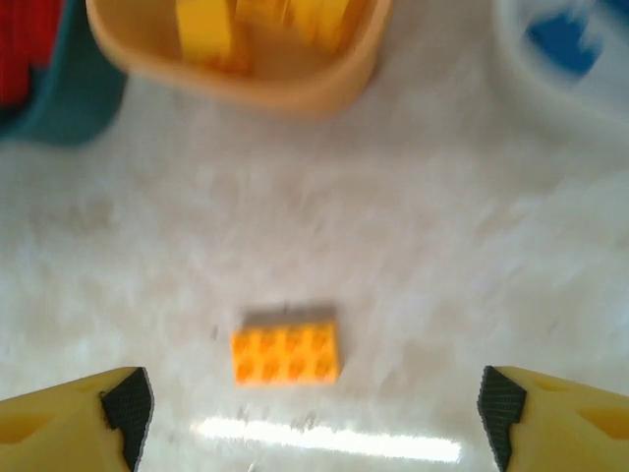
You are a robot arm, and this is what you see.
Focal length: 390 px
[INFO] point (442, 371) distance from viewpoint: 0.224 m
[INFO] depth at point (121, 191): 0.274 m
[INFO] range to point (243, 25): 0.238 m
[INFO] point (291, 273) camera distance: 0.246 m
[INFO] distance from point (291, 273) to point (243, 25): 0.158 m
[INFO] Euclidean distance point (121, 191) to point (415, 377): 0.234 m
